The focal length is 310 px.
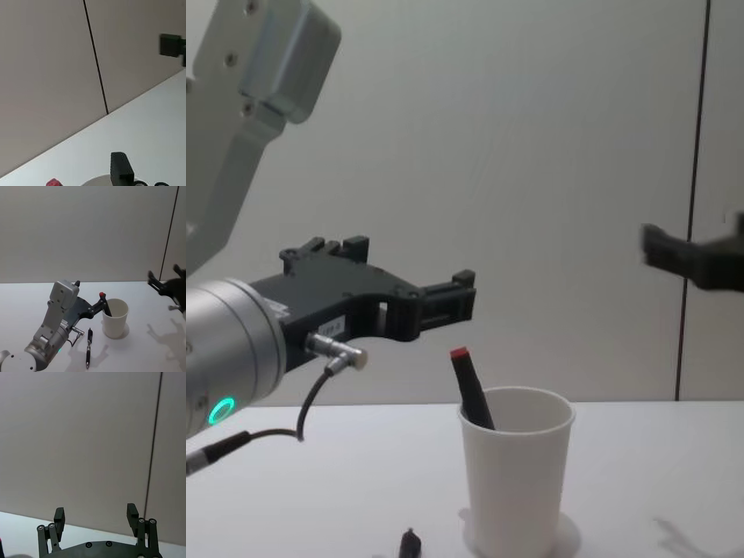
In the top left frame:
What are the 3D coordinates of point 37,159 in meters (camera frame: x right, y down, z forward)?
(-0.103, 0.123, 0.575)

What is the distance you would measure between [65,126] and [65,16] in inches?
8.85

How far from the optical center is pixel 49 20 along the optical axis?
0.545 meters

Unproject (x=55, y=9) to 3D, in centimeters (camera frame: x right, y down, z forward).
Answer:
(-6.6, -15.1, 54.7)

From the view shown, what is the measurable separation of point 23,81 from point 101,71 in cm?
18.0

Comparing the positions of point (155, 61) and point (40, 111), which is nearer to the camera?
point (40, 111)

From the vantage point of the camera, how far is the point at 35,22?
52.9cm

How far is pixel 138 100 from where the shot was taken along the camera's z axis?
27.44 inches

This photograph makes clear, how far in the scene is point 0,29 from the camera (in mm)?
490

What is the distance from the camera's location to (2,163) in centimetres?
57.3

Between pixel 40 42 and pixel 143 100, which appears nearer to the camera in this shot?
pixel 40 42

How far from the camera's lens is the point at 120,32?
0.661 meters

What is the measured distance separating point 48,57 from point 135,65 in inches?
9.10

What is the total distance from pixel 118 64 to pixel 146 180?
0.887 ft

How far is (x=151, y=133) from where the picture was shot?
59.2cm

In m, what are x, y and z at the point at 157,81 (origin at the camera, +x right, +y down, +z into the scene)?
(0.150, -0.028, 0.778)

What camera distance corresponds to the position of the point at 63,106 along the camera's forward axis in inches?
24.56

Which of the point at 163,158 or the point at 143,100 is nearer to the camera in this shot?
the point at 163,158

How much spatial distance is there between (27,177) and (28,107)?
126 millimetres

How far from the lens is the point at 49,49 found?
564 millimetres

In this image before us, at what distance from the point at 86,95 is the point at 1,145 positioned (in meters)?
0.202
